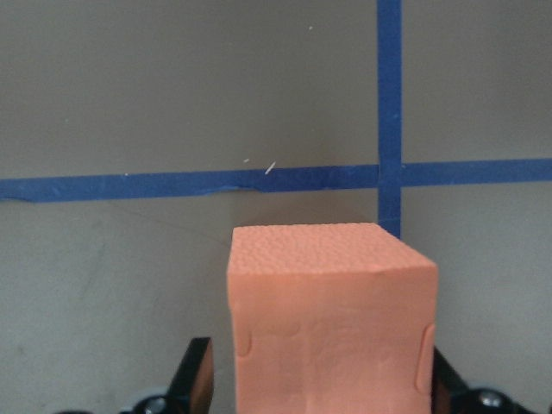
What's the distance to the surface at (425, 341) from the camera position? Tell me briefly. Approximately 11.3 cm.
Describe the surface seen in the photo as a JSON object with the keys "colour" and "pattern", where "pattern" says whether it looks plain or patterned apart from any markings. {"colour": "grey", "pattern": "plain"}
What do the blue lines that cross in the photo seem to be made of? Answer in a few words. Strips of adhesive tape
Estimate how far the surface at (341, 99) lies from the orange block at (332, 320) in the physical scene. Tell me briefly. Close to 8.9 cm.
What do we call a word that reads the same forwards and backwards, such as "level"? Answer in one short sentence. It is called a palindrome.
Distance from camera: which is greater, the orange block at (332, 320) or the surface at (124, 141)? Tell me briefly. The surface at (124, 141).
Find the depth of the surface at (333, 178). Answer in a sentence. The depth is 16.3 cm.
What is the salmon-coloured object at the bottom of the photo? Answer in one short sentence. It is a block with a textured top.
